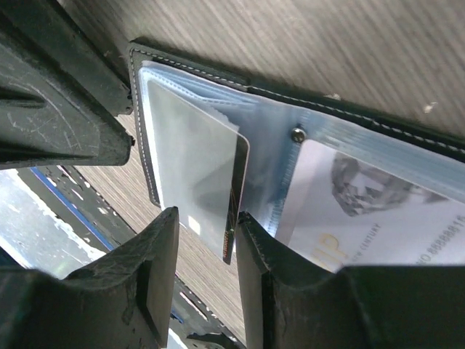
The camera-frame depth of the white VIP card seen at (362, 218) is 11.4 cm.
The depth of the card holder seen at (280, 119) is 11.0 cm.
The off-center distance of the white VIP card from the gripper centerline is 5.8 cm right.
